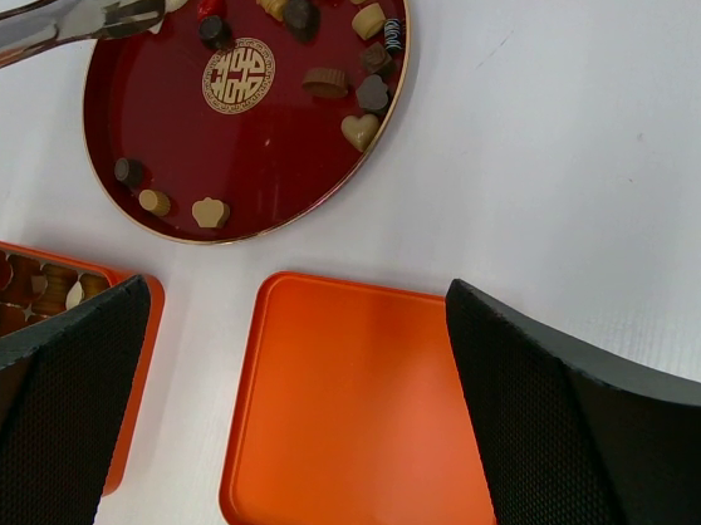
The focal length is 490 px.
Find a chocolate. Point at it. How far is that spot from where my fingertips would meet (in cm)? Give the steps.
Where the fingertips would meet: at (295, 288), depth ≈ 14.9 cm
Chocolate: at (300, 15), depth ≈ 39.1 cm
Ahead = object depth − fingertip depth = 39.1 − 14.9 = 24.2 cm
Right of the fingertips ≈ 0.0 cm
Down from the fingertips ≈ -18.8 cm
Distance = √(ahead² + right² + down²) = √(24.2² + 0.0² + (-18.8)²) = 30.6 cm
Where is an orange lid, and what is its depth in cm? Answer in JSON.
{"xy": [351, 433], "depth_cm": 33.4}
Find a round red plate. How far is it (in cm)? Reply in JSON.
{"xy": [273, 157], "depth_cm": 39.3}
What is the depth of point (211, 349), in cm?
38.6
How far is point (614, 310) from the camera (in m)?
0.291
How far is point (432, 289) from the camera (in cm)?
33.3
